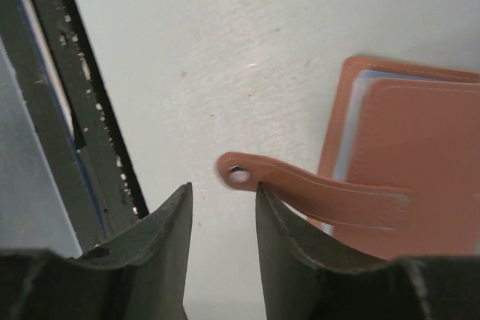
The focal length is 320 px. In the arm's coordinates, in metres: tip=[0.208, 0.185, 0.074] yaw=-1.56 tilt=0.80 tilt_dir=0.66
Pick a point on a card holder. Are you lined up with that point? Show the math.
Card holder: pixel (443, 122)
Where the gripper would land if it went straight down: (277, 158)
Error right in the picture ≈ 0.083 m
Error up in the picture ≈ 0.038 m
Picture right, in the arm's axes = (cos(yaw), sin(yaw)) = (cos(-1.56), sin(-1.56)) = (0.011, -1.000)
Picture up, in the arm's axes = (-sin(yaw), cos(yaw)) = (1.000, 0.011)
Move = error right · picture right + error up · picture up = 0.083 · (0.011, -1.000) + 0.038 · (1.000, 0.011) = (0.039, -0.083) m
Goal = tip + move = (0.208, 0.185) + (0.039, -0.083) = (0.247, 0.102) m
Length of the move = √(0.039² + (-0.083)²) = 0.092 m
Lined up (within 0.02 m)? 0.092 ≥ 0.02, so no
